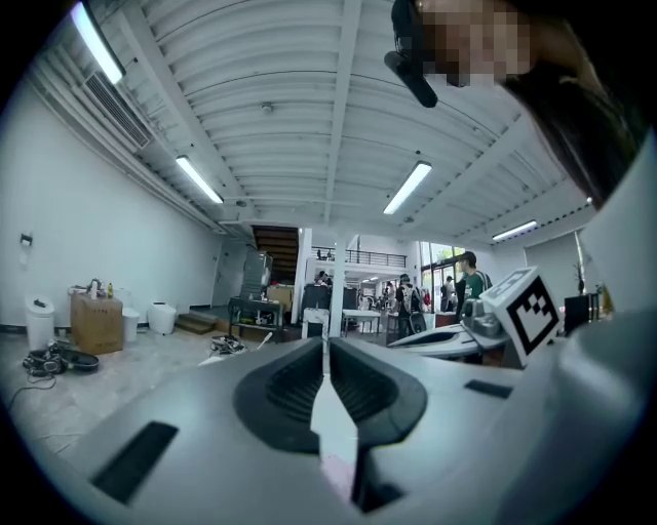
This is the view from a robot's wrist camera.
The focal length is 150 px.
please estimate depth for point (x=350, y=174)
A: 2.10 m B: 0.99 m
A
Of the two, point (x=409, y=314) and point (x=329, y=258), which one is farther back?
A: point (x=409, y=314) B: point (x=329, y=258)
B
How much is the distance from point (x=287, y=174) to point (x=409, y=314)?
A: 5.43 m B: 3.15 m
B
